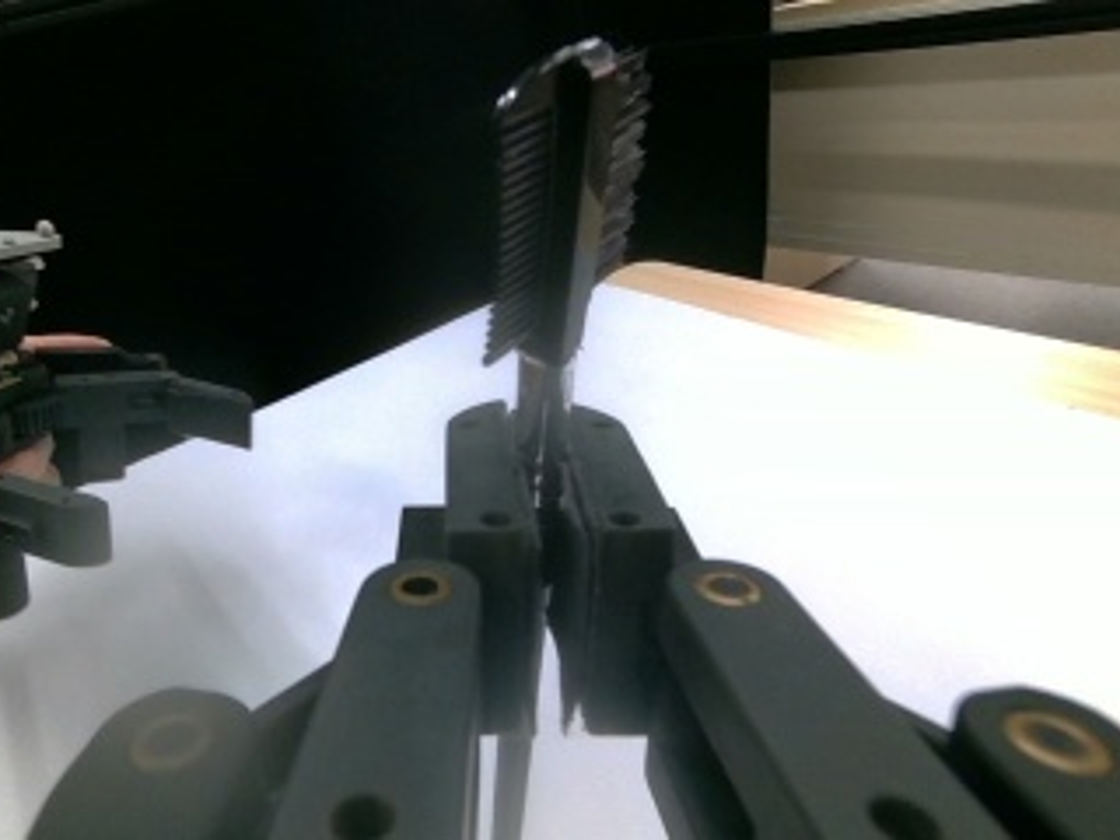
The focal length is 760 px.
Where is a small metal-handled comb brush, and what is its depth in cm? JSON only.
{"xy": [572, 113], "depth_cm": 7.6}
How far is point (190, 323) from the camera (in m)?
1.137
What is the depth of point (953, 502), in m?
0.314
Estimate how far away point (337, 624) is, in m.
0.336
